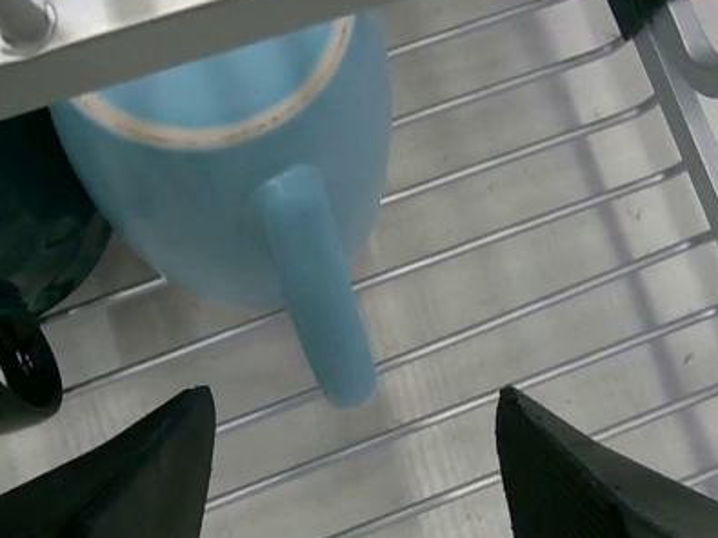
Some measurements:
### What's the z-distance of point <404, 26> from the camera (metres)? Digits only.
0.291

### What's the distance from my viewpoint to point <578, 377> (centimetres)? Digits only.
27.2

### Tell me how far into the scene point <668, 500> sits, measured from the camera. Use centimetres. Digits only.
8.4

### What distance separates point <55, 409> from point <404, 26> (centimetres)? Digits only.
19.6

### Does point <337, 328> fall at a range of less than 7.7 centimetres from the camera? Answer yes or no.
no

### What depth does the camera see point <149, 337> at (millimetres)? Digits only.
265

